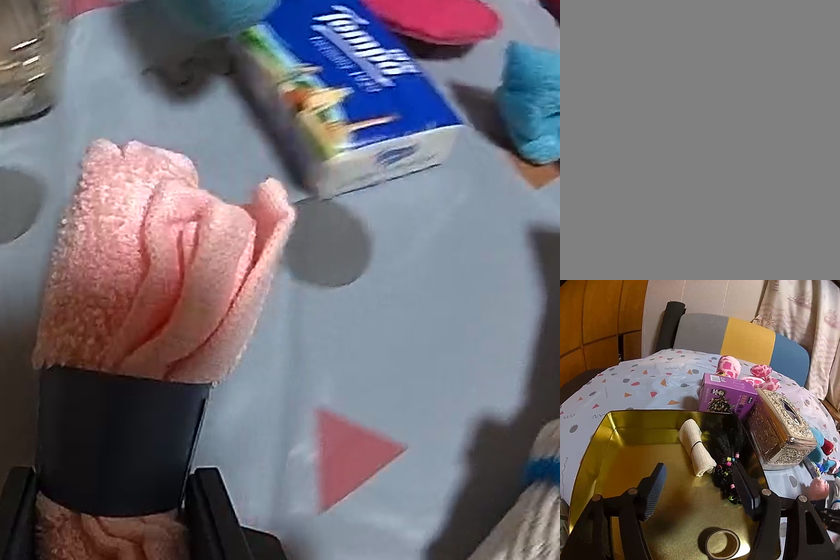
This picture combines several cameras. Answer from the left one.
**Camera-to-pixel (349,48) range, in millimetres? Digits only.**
173

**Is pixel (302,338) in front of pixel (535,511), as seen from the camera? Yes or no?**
no

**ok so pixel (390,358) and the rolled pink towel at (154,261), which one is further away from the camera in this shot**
pixel (390,358)

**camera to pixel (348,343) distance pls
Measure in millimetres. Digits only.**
155

